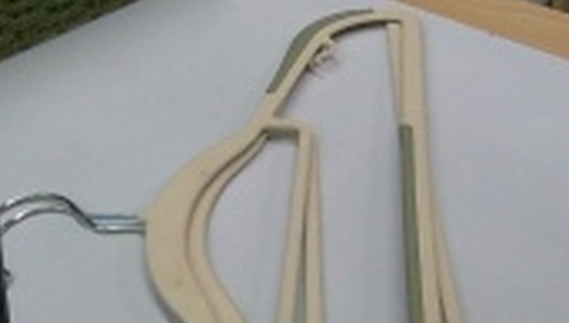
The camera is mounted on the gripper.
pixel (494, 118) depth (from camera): 39.6 centimetres
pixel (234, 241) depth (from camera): 32.8 centimetres
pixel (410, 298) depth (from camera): 29.6 centimetres
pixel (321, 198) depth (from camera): 35.0 centimetres
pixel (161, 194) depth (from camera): 35.1 centimetres
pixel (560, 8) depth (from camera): 154.3 centimetres
